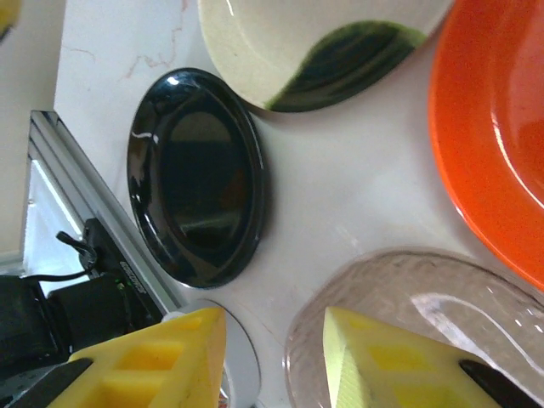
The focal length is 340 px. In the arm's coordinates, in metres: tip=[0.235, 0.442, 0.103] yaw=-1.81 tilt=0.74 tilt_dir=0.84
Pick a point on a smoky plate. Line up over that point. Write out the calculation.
Smoky plate: at (425, 307)
Spot straight below the gripper: (385, 256)
Offset right in the image ≈ 0.019 m
Offset up in the image ≈ -0.022 m
Image right, in the arm's axes = (cos(yaw), sin(yaw)) = (cos(-1.81), sin(-1.81)) = (-0.237, -0.972)
Image up, in the arm's axes = (-sin(yaw), cos(yaw)) = (0.972, -0.237)
Move = offset right × image right + offset up × image up = 0.019 × (-0.237, -0.972) + (-0.022) × (0.972, -0.237) = (-0.026, -0.013) m
Target = tip + move = (0.235, 0.442) + (-0.026, -0.013) = (0.209, 0.429) m
Distance to move = √((-0.026)² + (-0.013)²) = 0.029 m
Already lined up (within 0.02 m)? 0.029 ≥ 0.02, so no
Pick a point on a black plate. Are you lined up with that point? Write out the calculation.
Black plate: at (200, 175)
Spot straight below the gripper: (385, 256)
Offset right in the image ≈ -0.131 m
Offset up in the image ≈ 0.034 m
Image right, in the arm's axes = (cos(yaw), sin(yaw)) = (cos(-1.81), sin(-1.81)) = (-0.237, -0.972)
Image up, in the arm's axes = (-sin(yaw), cos(yaw)) = (0.972, -0.237)
Move = offset right × image right + offset up × image up = -0.131 × (-0.237, -0.972) + 0.034 × (0.972, -0.237) = (0.064, 0.119) m
Target = tip + move = (0.235, 0.442) + (0.064, 0.119) = (0.299, 0.561) m
Distance to move = √(0.064² + 0.119²) = 0.135 m
Lined up (within 0.02 m)? 0.135 ≥ 0.02, so no
